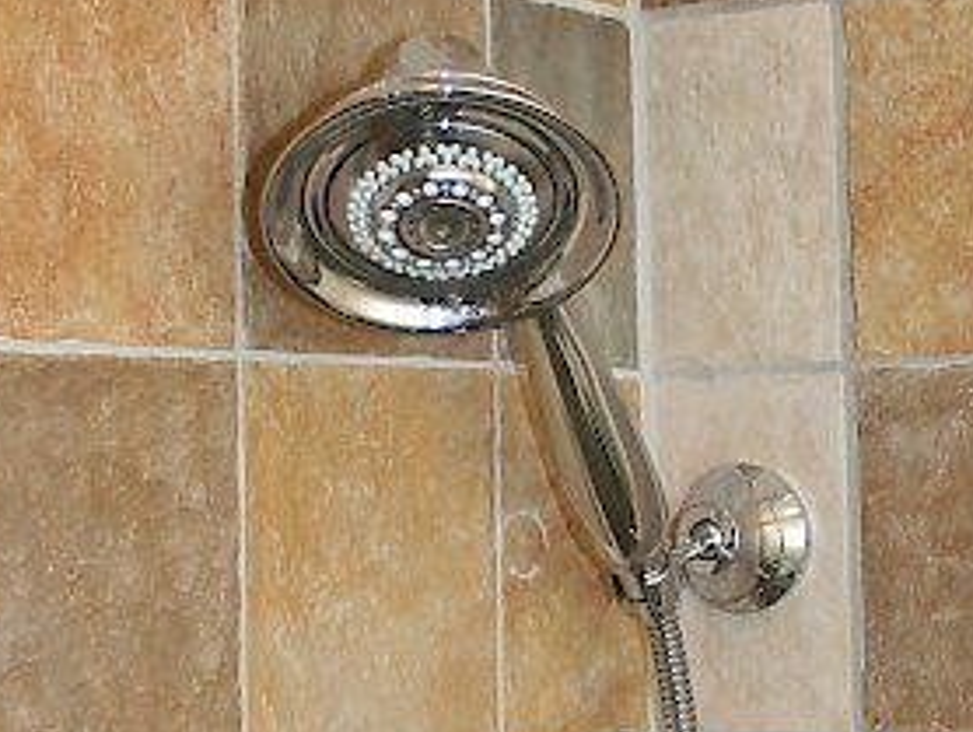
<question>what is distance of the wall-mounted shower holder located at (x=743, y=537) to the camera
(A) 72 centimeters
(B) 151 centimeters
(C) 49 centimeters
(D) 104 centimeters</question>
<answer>B</answer>
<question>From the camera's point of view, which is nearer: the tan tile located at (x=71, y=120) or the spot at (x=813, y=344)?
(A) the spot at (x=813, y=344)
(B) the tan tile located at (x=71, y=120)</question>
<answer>B</answer>
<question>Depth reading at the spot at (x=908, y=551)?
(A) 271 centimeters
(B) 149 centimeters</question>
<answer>B</answer>
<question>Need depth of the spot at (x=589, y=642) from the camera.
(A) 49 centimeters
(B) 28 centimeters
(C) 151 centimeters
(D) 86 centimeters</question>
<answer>C</answer>
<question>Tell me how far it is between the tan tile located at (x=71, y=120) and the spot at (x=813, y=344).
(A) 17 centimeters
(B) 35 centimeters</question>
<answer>B</answer>
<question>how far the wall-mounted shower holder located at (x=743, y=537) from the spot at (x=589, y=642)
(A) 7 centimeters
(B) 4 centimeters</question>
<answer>A</answer>
